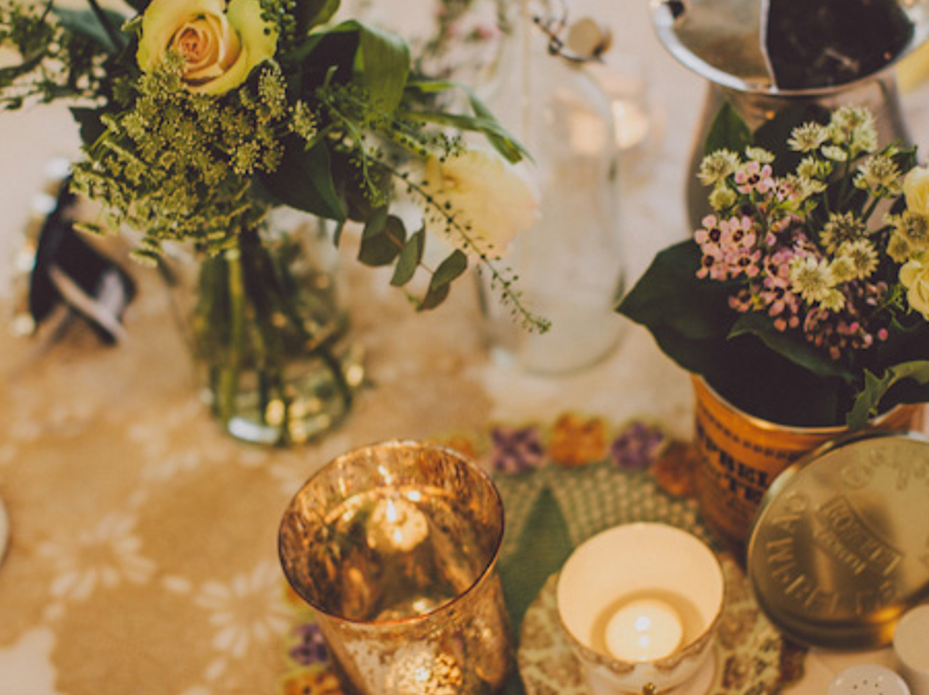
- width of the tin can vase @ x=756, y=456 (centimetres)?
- about 10.6 cm
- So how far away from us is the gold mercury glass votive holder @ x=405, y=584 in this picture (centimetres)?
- about 73.3 cm
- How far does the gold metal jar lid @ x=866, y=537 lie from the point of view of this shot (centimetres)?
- about 68.4 cm
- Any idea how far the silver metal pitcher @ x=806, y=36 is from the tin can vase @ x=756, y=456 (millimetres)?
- about 209 mm
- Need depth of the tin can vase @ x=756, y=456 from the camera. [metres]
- about 0.687 m
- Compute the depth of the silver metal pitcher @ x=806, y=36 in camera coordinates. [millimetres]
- about 750 mm
